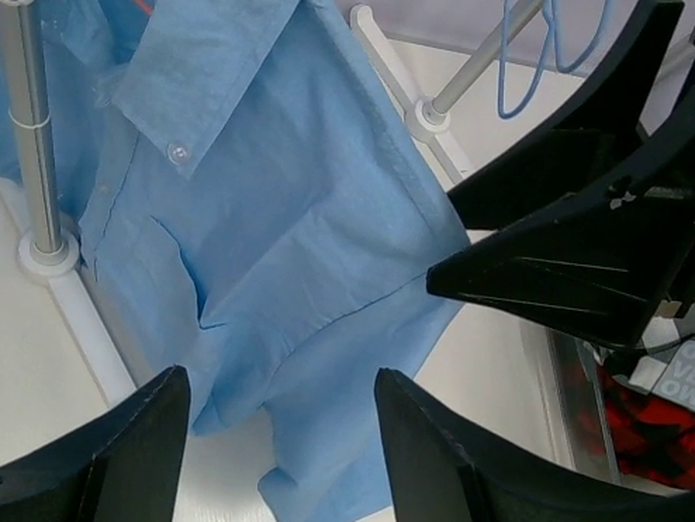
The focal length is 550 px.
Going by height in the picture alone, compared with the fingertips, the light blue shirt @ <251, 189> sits higher.
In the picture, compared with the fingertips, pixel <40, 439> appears lower.
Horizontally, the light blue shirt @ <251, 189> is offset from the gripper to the left.
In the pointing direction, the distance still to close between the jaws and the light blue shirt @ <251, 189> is 16.4 cm.
